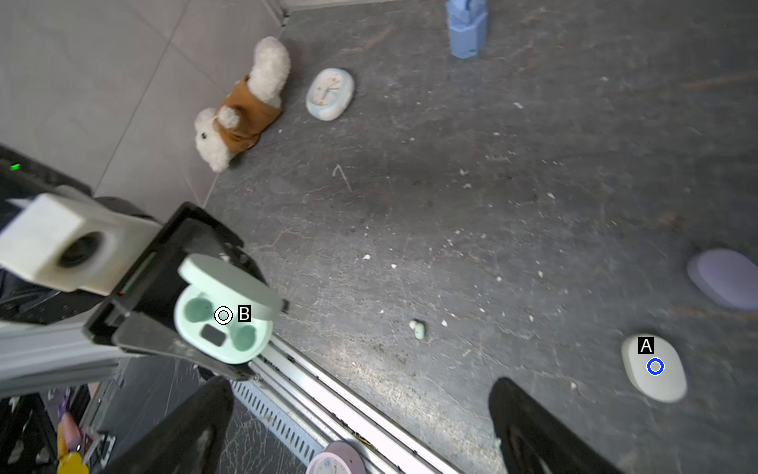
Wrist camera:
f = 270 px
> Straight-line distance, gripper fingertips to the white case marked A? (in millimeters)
365
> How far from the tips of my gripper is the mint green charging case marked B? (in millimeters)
113
